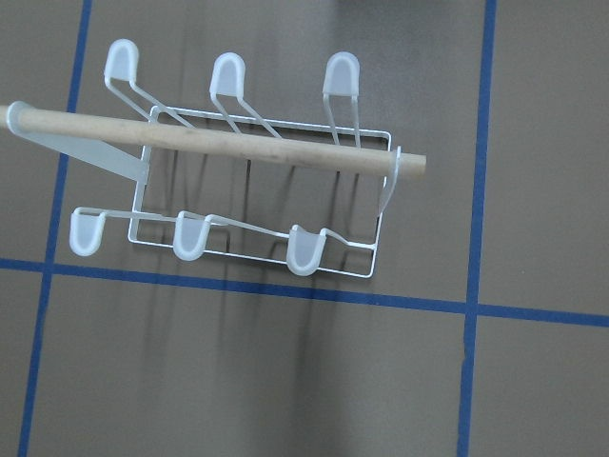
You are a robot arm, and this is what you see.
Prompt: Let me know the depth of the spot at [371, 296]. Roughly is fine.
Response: about 0.39 m

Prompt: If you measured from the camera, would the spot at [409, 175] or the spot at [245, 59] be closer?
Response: the spot at [409, 175]

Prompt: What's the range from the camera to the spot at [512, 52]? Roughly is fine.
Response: about 0.40 m

